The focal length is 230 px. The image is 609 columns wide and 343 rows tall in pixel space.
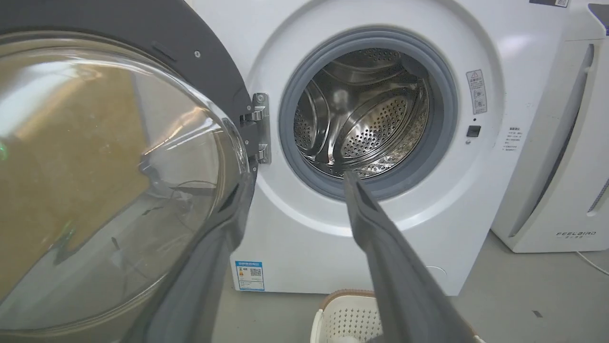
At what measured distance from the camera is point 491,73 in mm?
388

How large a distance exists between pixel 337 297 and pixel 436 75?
0.470 meters

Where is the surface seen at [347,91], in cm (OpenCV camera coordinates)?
(15.6, -25.1, 78.6)

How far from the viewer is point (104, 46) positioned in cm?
20.7

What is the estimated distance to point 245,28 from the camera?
0.373 meters

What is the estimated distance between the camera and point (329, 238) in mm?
536

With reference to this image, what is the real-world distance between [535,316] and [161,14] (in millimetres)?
1015

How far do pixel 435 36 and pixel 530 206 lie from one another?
706 millimetres

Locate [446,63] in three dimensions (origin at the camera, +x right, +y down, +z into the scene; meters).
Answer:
(0.253, -0.178, 0.394)

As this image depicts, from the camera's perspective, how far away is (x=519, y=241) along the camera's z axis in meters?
0.738

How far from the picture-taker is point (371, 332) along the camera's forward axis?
0.497 metres

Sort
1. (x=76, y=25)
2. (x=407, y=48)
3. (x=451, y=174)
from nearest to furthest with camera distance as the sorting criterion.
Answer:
(x=76, y=25) → (x=407, y=48) → (x=451, y=174)

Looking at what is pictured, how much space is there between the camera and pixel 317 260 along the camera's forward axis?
1.861 ft

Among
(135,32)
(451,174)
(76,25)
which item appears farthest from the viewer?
(451,174)

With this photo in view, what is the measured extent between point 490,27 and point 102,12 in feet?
1.678

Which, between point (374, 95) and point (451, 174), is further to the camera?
point (374, 95)

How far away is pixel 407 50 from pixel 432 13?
65 mm

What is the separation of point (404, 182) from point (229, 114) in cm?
37.3

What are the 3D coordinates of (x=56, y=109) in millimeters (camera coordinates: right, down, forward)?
(-217, -50, 196)

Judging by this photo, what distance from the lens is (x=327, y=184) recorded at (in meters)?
0.505

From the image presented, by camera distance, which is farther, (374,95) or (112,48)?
(374,95)

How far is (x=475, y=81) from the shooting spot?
39.9 centimetres

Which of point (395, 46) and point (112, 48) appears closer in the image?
point (112, 48)
